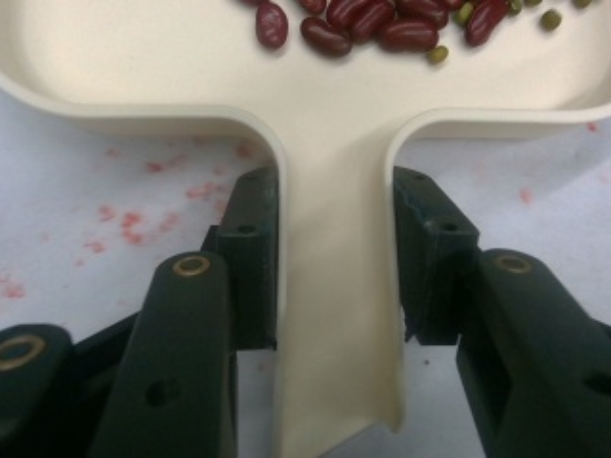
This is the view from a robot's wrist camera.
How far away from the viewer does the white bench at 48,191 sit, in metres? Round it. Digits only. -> 0.11
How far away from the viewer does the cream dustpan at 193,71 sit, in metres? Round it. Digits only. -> 0.10
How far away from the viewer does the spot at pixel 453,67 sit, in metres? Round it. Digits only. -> 0.11
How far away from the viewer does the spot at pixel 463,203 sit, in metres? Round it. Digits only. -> 0.11
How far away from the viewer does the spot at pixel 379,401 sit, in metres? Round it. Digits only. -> 0.10
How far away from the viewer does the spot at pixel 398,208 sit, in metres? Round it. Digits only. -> 0.09
